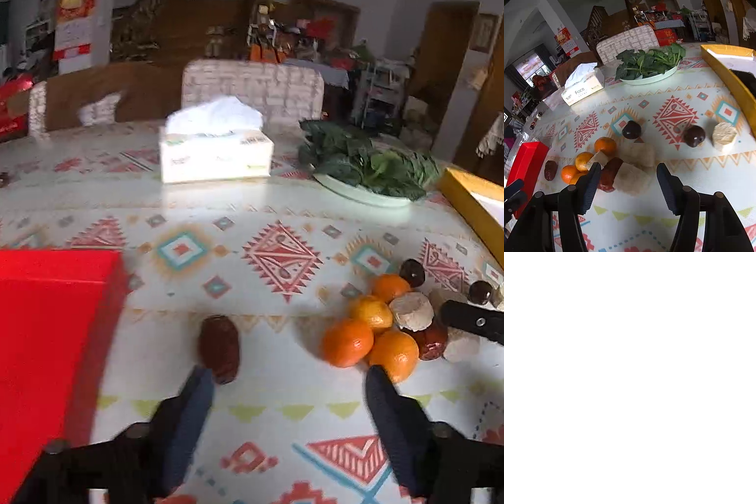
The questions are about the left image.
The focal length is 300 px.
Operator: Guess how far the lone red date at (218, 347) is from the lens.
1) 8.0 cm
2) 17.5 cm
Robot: 2)
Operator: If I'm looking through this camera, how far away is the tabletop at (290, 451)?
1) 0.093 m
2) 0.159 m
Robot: 2)
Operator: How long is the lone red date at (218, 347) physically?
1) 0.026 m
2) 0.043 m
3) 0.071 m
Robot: 2)
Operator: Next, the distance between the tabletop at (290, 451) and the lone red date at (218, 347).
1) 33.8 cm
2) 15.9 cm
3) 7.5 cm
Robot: 3)
